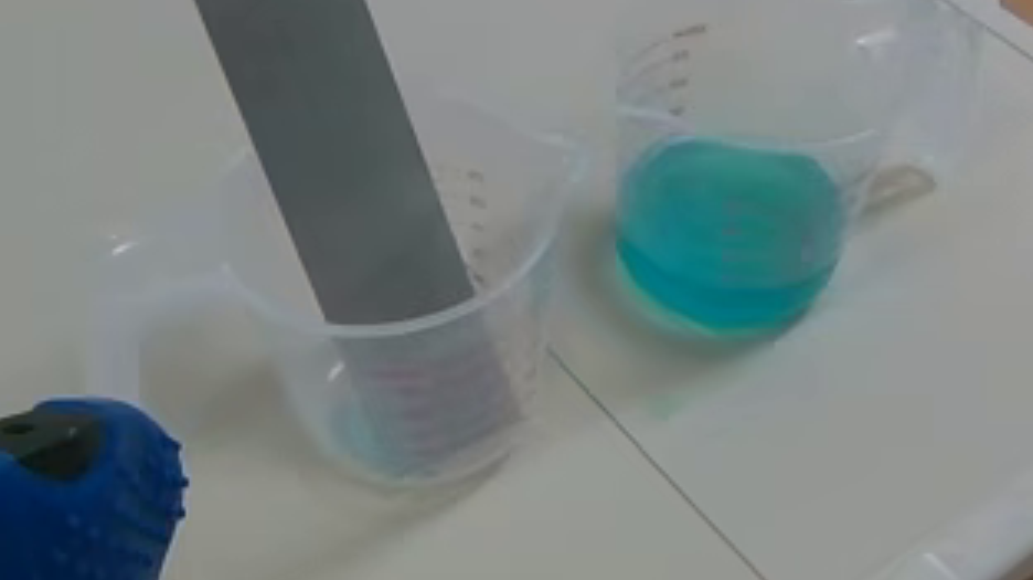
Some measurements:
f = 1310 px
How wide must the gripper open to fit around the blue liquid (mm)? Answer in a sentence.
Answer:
The blue liquid is approximately 74 mm in width.
